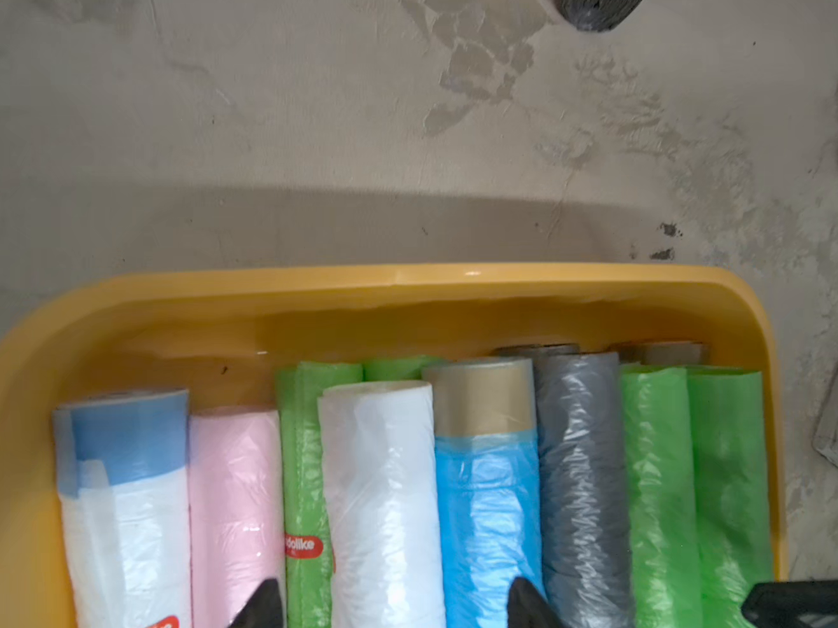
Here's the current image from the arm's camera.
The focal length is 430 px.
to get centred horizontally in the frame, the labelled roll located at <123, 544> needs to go right.
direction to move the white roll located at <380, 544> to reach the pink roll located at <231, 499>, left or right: left
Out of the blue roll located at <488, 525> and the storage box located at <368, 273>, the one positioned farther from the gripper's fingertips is the storage box.
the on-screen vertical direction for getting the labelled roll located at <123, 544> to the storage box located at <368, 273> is up
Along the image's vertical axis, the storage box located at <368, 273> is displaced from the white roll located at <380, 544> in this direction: up.
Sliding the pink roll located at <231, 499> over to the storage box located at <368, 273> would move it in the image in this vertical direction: up.
